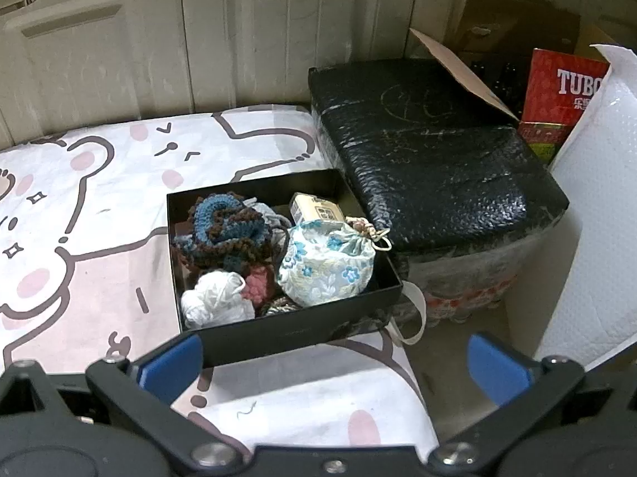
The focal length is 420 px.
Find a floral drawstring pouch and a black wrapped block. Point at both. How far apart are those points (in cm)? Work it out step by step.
Floral drawstring pouch: pixel (330, 265), depth ≈ 36.6 cm
Black wrapped block: pixel (431, 148), depth ≈ 47.5 cm
Difference across the image ≈ 17.4 cm
Depth difference = 47.5 − 36.6 = 10.9 cm
Total distance = √(difference across the image² + depth difference²) = √(17.4² + 10.9²) = 20.5 cm
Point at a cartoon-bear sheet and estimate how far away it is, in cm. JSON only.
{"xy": [52, 237], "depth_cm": 43.0}
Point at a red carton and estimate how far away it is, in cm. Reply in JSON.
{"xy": [562, 98], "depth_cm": 51.4}
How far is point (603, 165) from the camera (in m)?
0.438
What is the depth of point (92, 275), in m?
0.404
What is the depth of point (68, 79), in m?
0.510
